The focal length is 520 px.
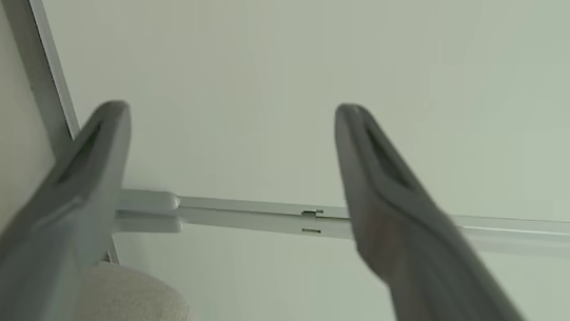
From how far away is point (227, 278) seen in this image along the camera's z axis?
3.593ft

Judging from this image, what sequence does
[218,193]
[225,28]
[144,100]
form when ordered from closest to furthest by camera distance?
[225,28] < [144,100] < [218,193]

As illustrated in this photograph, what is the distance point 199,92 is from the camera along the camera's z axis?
0.777 meters

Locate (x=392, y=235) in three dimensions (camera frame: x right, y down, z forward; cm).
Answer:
(1.6, 1.1, 8.2)

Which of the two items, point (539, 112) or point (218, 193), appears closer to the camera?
point (539, 112)

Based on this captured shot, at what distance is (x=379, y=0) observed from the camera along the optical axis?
65.6cm

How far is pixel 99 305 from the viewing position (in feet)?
2.213

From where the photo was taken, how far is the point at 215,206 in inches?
37.85

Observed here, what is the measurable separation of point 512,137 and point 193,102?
47.0cm

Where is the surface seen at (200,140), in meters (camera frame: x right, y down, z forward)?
(-0.137, -0.033, 0.844)

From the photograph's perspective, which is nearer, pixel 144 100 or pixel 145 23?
pixel 145 23

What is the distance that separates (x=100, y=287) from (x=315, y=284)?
497 mm

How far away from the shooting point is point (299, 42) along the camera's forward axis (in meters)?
0.707

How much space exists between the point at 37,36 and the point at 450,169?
710 mm

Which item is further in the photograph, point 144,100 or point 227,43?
point 144,100

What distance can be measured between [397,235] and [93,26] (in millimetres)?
723

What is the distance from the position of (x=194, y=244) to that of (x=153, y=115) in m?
0.326

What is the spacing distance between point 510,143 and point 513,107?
67mm

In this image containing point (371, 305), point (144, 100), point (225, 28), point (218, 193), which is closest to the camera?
point (225, 28)

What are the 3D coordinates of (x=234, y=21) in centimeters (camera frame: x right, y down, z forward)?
(-6.7, -19.1, 69.0)

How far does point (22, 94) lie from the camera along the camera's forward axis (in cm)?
79.9

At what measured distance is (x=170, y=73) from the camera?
75.8 cm

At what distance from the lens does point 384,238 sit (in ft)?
0.280
